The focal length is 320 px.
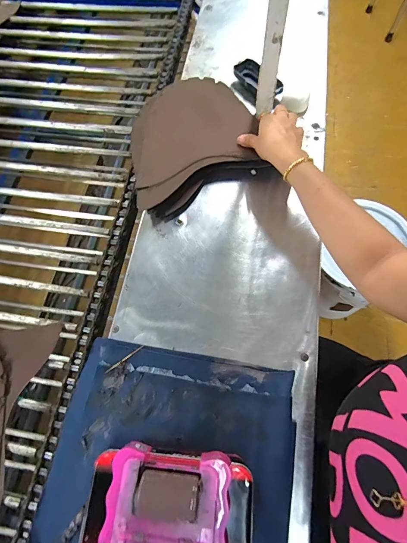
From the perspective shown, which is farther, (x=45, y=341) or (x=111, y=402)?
(x=45, y=341)

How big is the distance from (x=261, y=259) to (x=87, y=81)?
0.59 m

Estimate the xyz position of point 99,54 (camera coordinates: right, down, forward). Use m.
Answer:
(-0.243, -0.509, 0.757)

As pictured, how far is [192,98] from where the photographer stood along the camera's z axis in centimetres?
59.6

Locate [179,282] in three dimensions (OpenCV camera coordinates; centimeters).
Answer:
(-3.7, 1.8, 49.9)

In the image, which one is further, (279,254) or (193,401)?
(279,254)

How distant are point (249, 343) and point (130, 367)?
0.17 meters

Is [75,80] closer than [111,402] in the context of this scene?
No

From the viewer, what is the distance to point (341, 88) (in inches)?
59.97

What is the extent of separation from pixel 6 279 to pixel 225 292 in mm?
364

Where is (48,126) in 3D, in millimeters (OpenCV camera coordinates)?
(-323, -303, 675)

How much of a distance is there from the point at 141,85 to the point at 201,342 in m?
0.58

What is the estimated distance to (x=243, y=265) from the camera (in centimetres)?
50.5

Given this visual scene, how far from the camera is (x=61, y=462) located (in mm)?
418

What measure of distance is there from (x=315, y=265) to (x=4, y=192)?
568 millimetres

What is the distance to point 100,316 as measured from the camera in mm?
509

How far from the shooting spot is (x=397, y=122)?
5.115ft

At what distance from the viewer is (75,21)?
82.4 cm

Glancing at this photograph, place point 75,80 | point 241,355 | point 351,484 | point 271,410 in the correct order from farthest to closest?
1. point 75,80
2. point 241,355
3. point 271,410
4. point 351,484

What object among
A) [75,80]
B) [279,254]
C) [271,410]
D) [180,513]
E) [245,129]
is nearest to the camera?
[180,513]

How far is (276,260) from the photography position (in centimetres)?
50.5

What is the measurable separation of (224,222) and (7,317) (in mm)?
378

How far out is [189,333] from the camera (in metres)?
0.47
